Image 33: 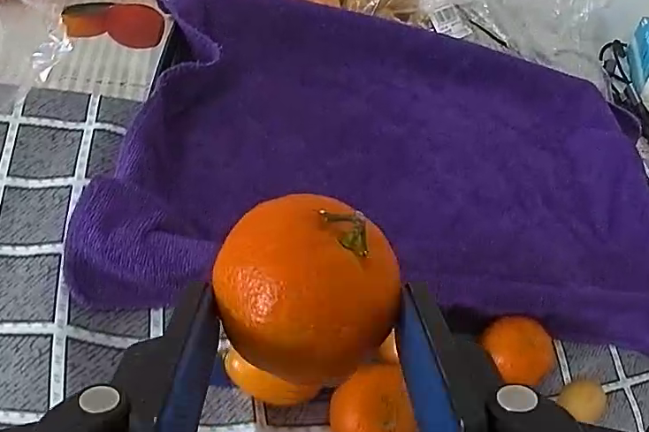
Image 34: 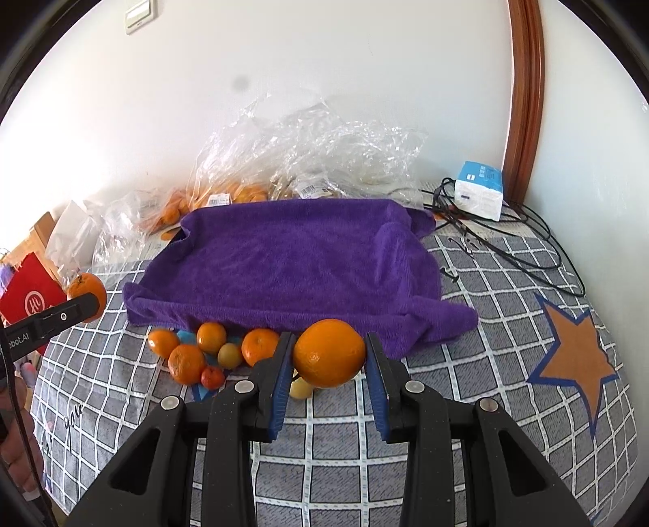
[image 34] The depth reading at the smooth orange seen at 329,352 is 9.8 centimetres.
